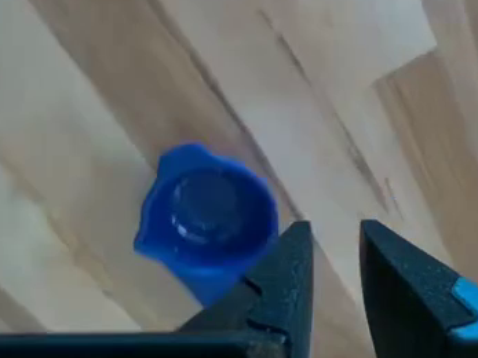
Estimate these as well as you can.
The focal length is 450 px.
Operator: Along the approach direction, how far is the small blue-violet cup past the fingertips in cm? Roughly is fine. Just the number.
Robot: 7
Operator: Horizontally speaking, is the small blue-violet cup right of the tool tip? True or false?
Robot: false
